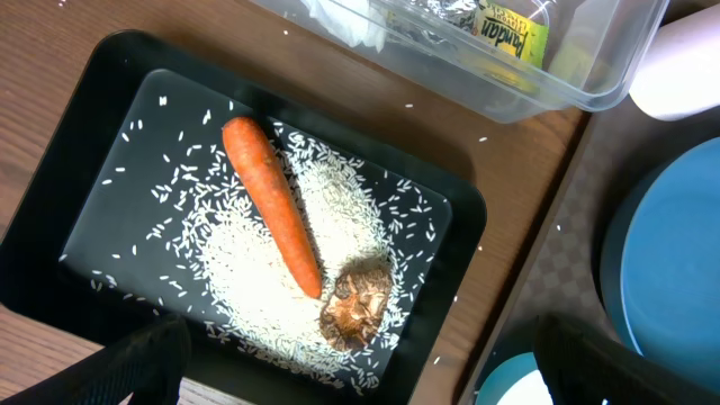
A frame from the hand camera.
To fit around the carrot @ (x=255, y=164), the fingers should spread 2.4 centimeters.
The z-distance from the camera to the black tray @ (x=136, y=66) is 25.1 centimeters.
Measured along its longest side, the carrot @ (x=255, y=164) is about 13.3 centimeters.
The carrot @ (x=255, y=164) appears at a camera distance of 24.2 centimeters.
